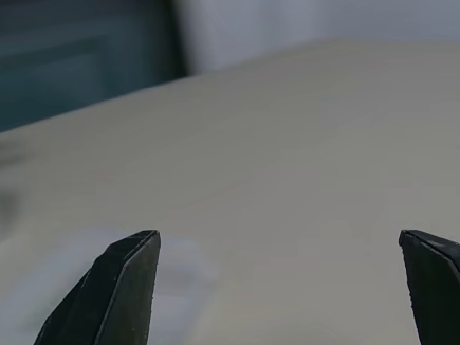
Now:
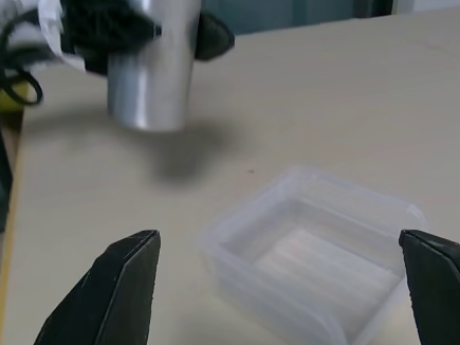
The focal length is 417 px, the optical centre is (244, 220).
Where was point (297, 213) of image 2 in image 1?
hidden
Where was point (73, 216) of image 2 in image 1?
out of view
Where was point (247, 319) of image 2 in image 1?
out of view
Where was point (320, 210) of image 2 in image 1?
hidden
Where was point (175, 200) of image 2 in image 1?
out of view
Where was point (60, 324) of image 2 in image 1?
on the gripper
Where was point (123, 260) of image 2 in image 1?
on the gripper
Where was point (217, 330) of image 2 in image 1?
out of view
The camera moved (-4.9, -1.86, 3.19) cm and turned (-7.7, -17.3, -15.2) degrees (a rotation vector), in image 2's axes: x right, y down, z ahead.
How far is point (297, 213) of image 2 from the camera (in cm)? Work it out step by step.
In image 1: hidden, so can't triangulate
Depth by eye ≈ 31.5 cm
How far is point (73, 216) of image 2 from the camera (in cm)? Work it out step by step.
In image 1: out of view, so can't triangulate
Depth by eye ≈ 34.7 cm
